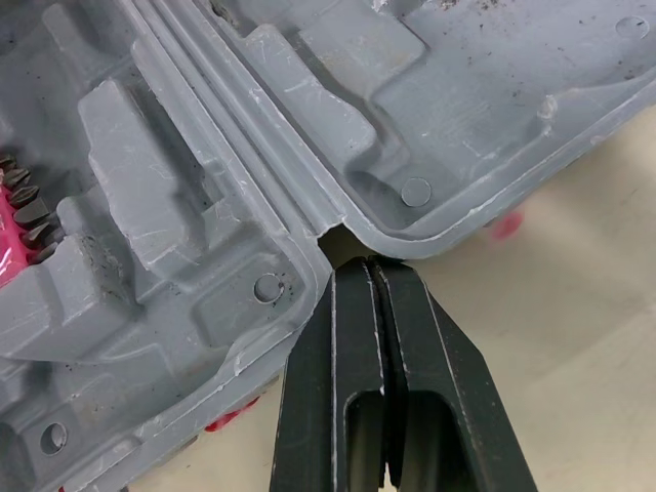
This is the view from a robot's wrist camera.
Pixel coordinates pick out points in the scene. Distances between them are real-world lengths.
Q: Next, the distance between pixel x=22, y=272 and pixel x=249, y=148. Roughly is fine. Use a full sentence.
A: The Euclidean distance from pixel x=22, y=272 to pixel x=249, y=148 measures 7 cm.
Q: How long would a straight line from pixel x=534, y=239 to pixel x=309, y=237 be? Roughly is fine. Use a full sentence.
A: The real-world distance between pixel x=534, y=239 and pixel x=309, y=237 is approximately 6 cm.
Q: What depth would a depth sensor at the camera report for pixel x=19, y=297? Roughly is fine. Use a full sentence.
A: The image puts pixel x=19, y=297 at a depth of 11 cm.
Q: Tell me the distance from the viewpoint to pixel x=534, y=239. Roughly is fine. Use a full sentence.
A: Measured from the camera, pixel x=534, y=239 is 10 cm away.
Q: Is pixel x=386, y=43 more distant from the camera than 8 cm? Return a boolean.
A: True
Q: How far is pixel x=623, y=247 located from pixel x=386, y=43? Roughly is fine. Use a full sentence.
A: The real-world distance between pixel x=623, y=247 and pixel x=386, y=43 is approximately 8 cm.
